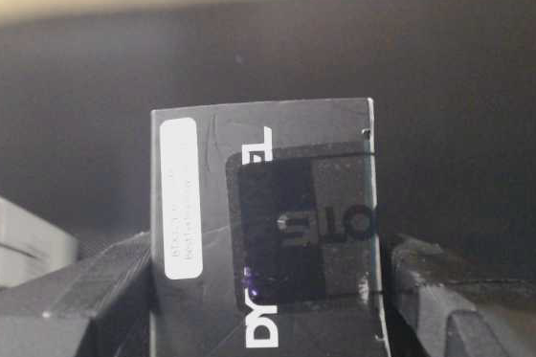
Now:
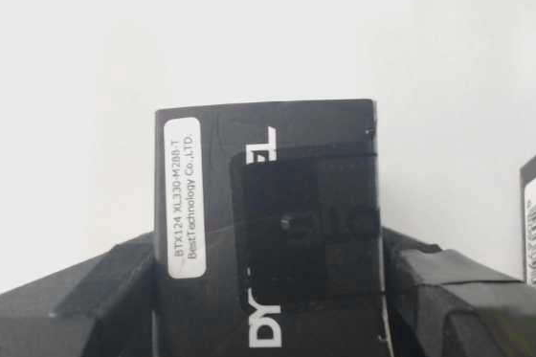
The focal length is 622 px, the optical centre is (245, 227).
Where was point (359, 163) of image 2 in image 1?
moved
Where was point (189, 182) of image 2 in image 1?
moved
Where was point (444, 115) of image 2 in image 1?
out of view
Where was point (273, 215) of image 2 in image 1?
moved
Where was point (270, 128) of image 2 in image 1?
moved
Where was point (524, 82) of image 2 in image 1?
out of view
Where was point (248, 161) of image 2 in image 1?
moved
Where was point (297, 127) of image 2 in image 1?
moved
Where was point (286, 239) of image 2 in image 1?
moved
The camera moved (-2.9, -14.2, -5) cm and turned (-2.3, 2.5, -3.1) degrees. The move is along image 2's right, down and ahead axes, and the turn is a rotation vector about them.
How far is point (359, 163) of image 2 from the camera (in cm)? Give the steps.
Match in image 1: it moved, so can't triangulate
Depth by eye ≈ 12.8 cm
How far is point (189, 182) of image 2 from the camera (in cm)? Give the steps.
Match in image 1: it moved, so can't triangulate
Depth by eye ≈ 13.2 cm
